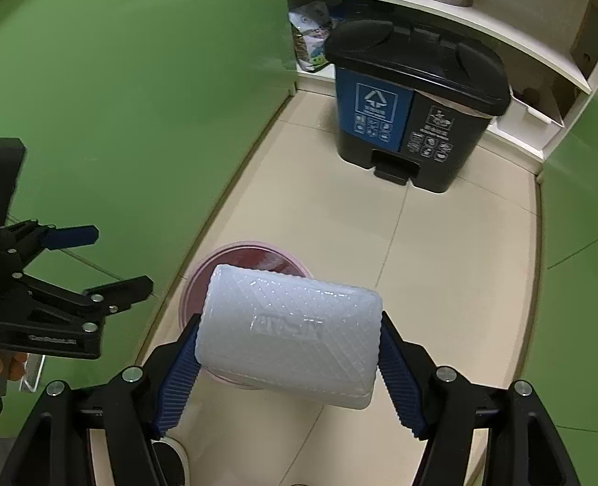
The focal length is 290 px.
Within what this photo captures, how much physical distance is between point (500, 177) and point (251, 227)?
81.8 cm

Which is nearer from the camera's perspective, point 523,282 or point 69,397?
point 69,397

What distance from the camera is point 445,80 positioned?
16.68 inches

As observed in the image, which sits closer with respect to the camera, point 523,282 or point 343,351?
point 343,351

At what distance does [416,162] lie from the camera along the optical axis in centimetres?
68.2

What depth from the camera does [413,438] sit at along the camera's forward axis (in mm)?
519

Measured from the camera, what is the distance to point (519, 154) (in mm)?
737

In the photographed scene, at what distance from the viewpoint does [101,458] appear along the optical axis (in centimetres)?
51.6

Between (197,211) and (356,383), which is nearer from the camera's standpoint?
(356,383)

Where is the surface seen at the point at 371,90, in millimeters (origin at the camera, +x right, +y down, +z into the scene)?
(158, -325, 535)

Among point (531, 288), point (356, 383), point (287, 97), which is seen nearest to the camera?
point (356, 383)

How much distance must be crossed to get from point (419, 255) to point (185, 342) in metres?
0.69

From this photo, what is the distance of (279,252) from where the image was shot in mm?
395

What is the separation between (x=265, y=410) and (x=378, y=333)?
61.0cm

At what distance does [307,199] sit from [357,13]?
1.788 ft

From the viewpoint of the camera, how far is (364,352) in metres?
0.09

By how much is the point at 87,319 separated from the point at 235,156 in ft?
2.26

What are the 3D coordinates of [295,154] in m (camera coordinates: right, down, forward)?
(-0.009, -0.272, 0.846)

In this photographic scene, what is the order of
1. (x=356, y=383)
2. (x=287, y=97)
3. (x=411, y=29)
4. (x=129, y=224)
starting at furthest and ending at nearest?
(x=287, y=97)
(x=411, y=29)
(x=129, y=224)
(x=356, y=383)

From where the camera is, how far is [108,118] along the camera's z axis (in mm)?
332

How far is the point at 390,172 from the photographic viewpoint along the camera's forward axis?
757 millimetres

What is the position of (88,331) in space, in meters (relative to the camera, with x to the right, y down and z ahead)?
(-0.107, 0.045, 0.112)

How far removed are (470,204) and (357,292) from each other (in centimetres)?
80.7
